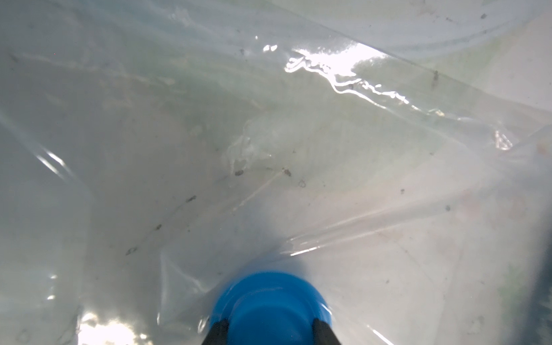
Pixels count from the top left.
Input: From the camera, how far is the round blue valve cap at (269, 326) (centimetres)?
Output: 7.7 centimetres.
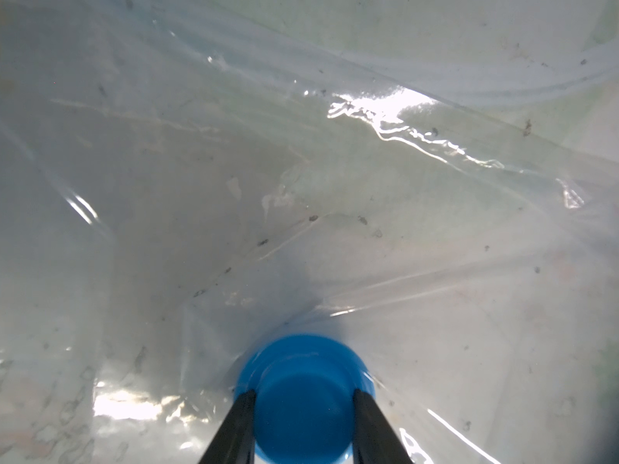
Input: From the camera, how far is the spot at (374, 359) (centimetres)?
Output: 11.3 centimetres.
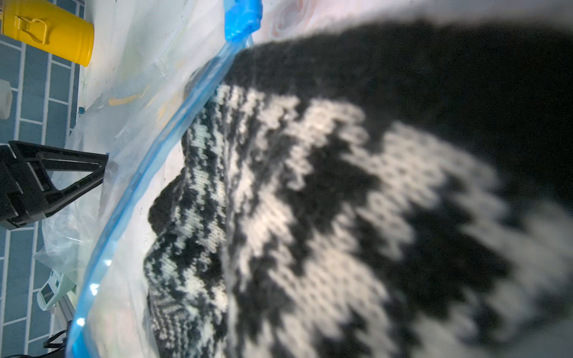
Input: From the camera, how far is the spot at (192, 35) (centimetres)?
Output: 20.9 centimetres.
